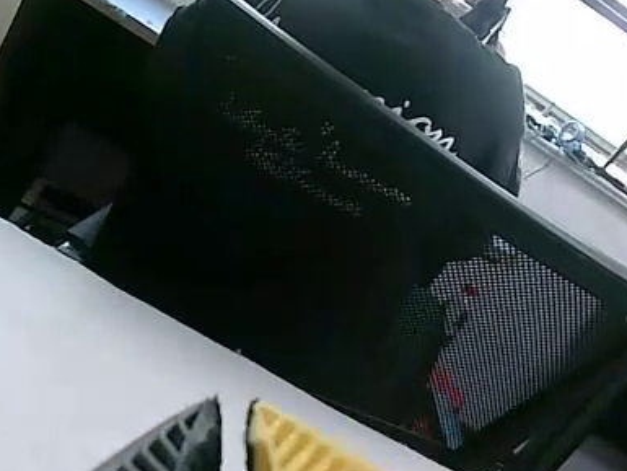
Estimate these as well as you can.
* **the point at (521, 30) depth beyond the point at (590, 341):** 1604 millimetres
* **sensor-to-point at (38, 2) distance:** 1567 millimetres
* **nearer the camera, the point at (83, 126) or the point at (52, 427):** the point at (52, 427)
* **camera depth of the point at (453, 269):** 623 millimetres
* **the point at (521, 30)–the point at (52, 427) distance:** 2182 millimetres
* **depth at the point at (578, 302):** 625 millimetres
* **estimated 3D distance, the point at (590, 341) to the point at (83, 126):** 1396 millimetres
